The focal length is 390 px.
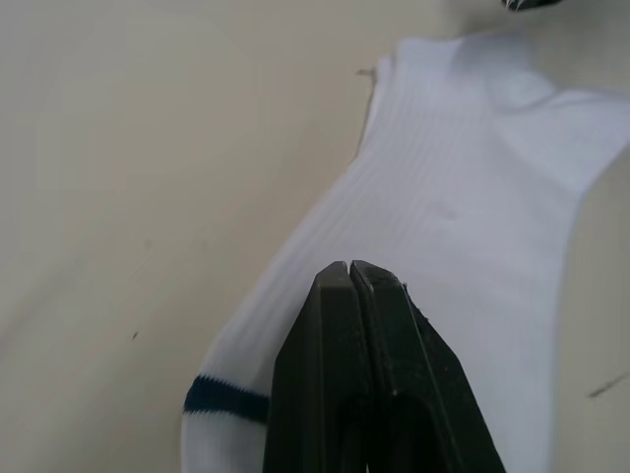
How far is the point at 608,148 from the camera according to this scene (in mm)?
155

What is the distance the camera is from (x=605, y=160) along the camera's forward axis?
15.2 cm

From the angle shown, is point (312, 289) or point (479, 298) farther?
point (479, 298)

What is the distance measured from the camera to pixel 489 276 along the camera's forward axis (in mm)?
116

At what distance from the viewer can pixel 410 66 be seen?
0.175 metres

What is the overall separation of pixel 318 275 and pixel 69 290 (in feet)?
0.264

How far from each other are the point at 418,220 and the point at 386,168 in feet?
0.080

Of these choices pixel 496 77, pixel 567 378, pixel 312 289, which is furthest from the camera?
pixel 496 77

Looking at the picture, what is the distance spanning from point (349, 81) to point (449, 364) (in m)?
0.141

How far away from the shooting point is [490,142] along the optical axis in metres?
0.147

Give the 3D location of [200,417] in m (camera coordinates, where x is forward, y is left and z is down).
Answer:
(0.084, 0.025, 0.040)

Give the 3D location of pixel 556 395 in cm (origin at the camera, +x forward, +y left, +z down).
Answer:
(10.6, -6.7, 4.4)

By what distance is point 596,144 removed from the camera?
0.153 meters

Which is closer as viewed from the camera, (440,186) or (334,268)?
(334,268)

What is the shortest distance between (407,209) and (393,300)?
0.060 m

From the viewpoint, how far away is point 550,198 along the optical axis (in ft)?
0.449

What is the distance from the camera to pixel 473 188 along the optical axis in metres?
0.134

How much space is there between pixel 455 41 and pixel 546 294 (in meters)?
0.133

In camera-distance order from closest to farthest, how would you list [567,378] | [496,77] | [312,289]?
[312,289] → [567,378] → [496,77]

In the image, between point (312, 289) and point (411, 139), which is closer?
point (312, 289)

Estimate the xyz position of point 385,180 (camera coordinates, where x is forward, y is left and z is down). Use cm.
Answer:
(13.3, -2.4, -1.8)

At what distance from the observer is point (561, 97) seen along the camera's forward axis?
16.5 cm

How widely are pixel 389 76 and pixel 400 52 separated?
0.018 m
